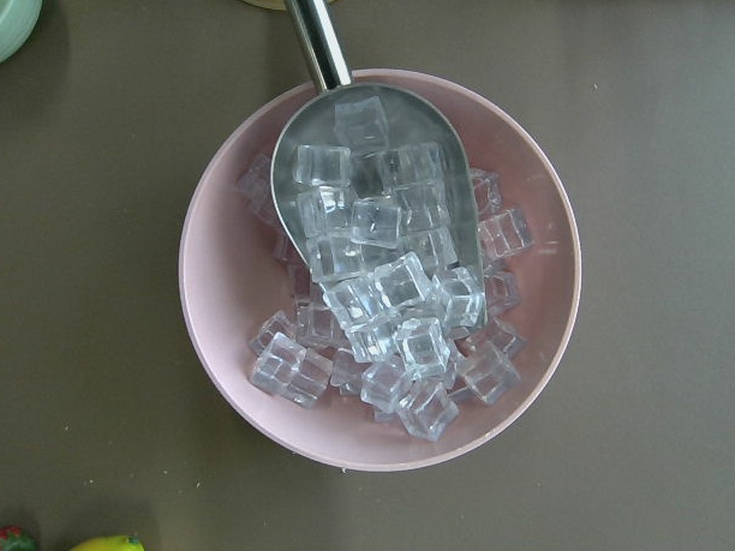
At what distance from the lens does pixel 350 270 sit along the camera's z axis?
28.4cm

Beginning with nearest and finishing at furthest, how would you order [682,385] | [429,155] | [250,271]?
[429,155], [250,271], [682,385]

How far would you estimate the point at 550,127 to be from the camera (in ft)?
1.21

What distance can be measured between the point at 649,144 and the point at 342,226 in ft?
0.73

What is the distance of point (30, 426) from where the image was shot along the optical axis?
37.5cm

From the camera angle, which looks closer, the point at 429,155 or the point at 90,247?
the point at 429,155

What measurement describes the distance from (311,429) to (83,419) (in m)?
0.18

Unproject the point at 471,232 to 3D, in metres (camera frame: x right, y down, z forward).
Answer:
(0.052, -0.022, 0.277)

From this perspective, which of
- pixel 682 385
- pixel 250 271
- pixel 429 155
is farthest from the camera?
pixel 682 385

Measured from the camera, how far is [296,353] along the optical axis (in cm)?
30.7

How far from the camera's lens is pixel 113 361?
37.5 centimetres

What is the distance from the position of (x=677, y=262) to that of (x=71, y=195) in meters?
0.41

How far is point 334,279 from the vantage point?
28.5 centimetres

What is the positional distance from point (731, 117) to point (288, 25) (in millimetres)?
302

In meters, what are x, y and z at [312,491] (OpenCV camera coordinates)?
(-0.036, 0.144, 0.370)

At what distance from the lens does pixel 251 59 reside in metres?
0.38

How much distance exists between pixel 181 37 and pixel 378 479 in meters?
0.33

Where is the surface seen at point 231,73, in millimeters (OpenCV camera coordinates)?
(-92, -137, 375)

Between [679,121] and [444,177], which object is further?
[679,121]

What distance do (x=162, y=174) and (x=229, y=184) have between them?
10.5 centimetres

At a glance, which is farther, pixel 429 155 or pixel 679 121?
pixel 679 121

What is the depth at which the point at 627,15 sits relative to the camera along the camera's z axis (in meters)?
0.37

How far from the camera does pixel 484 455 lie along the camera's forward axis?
0.37m
